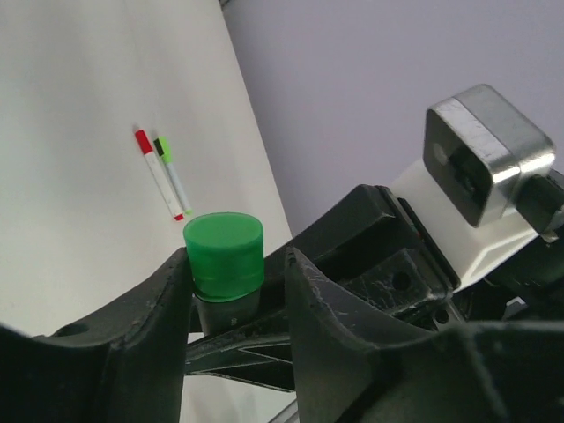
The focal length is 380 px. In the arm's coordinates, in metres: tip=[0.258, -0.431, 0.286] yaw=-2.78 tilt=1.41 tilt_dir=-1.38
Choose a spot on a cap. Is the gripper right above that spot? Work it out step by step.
Cap: pixel (221, 233)
Going straight down, the gripper lands at: (9, 331)
Offset right in the image: about -0.017 m, ignoring height (the point only appears right of the landing spot because of the viewpoint)
Offset up in the image: about 0.003 m
Image right, in the arm's axes = (cos(yaw), sin(yaw)) = (cos(-2.78), sin(-2.78)) = (-0.935, -0.354)
Image up, in the arm's axes = (-sin(yaw), cos(yaw)) = (0.354, -0.935)
Move = offset right * image right + offset up * image up = -0.017 * (-0.935, -0.354) + 0.003 * (0.354, -0.935) = (0.017, 0.003) m
Target = tip + move = (0.258, -0.431) + (0.017, 0.003) = (0.275, -0.428) m
Length of the move = sqrt(0.017^2 + 0.003^2) = 0.017 m
Lined up (within 0.02 m)? 0.017 < 0.02, so yes
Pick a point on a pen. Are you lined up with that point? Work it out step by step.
Pen: pixel (174, 209)
Going straight down, the gripper lands at: (9, 331)
Offset right in the image: about 0.149 m
Offset up in the image: about 0.164 m
Image right, in the arm's axes = (cos(yaw), sin(yaw)) = (cos(-2.78), sin(-2.78)) = (-0.935, -0.354)
Image up, in the arm's axes = (-sin(yaw), cos(yaw)) = (0.354, -0.935)
Move = offset right * image right + offset up * image up = 0.149 * (-0.935, -0.354) + 0.164 * (0.354, -0.935) = (-0.081, -0.206) m
Target = tip + move = (0.258, -0.431) + (-0.081, -0.206) = (0.177, -0.637) m
Length of the move = sqrt((-0.081)^2 + (-0.206)^2) = 0.221 m
Lined up (within 0.02 m)? 0.221 >= 0.02, so no
